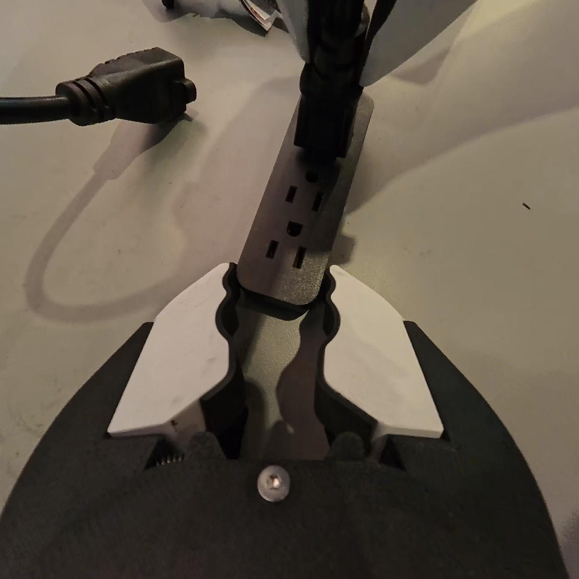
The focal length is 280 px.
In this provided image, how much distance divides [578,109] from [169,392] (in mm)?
267

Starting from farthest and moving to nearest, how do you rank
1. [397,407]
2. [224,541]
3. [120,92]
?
[120,92], [397,407], [224,541]

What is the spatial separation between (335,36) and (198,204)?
102 millimetres

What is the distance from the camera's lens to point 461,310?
0.145m

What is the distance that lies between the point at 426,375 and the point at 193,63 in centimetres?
21.9

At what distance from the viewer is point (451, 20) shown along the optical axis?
70 millimetres

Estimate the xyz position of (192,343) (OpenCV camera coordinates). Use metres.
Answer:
(-0.029, 0.016, 0.084)

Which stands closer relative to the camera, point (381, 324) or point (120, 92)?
point (381, 324)

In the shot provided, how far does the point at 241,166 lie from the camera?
0.162 meters

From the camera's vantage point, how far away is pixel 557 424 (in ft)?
0.440

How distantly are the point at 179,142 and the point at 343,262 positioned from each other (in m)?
0.120

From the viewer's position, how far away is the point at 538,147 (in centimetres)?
16.7

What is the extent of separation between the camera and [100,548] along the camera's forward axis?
4.3 cm

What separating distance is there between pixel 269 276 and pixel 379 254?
65 mm

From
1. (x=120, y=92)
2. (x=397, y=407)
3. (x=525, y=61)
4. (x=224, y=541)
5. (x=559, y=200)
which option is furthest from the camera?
(x=525, y=61)

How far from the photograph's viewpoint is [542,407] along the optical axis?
136 mm

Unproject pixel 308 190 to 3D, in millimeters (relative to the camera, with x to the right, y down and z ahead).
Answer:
(9, -47, 132)

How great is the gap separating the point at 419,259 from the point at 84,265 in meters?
0.177

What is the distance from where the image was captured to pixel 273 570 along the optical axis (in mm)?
41

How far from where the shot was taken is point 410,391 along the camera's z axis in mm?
71

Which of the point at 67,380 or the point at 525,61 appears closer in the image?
the point at 67,380

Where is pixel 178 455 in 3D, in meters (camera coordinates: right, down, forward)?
(-0.026, 0.039, 0.066)
